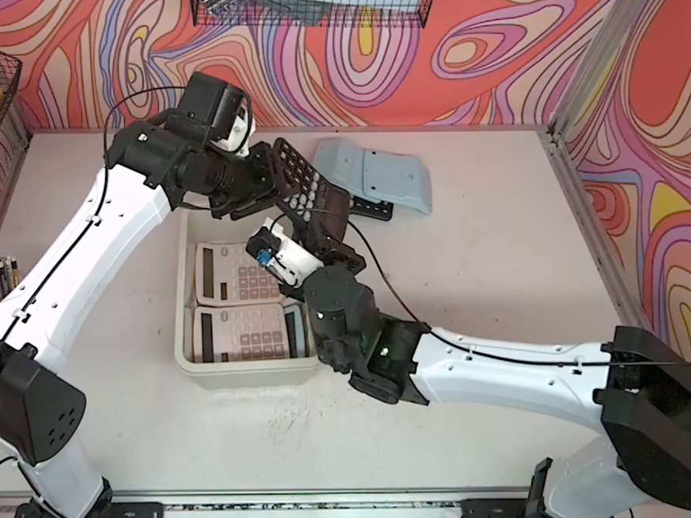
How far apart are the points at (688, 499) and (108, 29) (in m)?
1.050
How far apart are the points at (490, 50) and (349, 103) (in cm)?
29.9
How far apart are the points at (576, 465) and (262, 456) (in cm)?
41.0
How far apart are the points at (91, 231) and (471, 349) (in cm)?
37.3
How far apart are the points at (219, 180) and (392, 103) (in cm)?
69.6
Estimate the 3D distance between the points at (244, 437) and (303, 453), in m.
0.090
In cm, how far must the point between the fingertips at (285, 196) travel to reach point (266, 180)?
10.8
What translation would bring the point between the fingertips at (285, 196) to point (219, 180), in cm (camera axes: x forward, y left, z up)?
-13.7, 7.8, 2.1
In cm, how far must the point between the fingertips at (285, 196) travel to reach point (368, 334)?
22.7
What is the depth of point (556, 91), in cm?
120.3
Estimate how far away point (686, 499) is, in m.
0.442
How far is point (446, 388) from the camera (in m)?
0.553
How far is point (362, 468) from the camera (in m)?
0.804
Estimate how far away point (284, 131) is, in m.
1.265
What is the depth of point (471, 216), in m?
1.088
